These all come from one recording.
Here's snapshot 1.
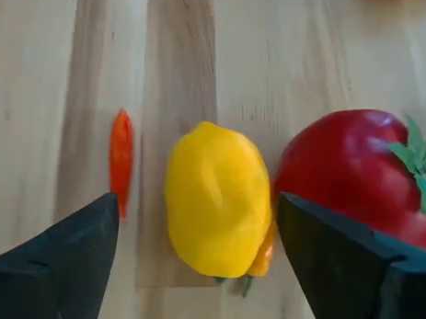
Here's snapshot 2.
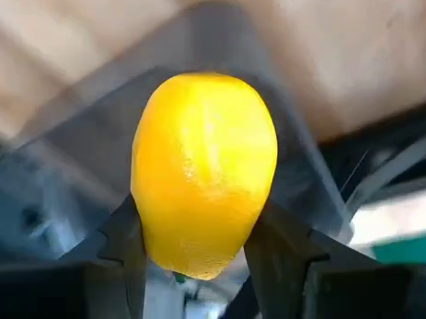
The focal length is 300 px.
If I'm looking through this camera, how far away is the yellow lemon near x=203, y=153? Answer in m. 0.075 m
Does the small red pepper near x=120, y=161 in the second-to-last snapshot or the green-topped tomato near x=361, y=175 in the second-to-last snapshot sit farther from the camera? the small red pepper
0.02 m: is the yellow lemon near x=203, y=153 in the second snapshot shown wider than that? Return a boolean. true
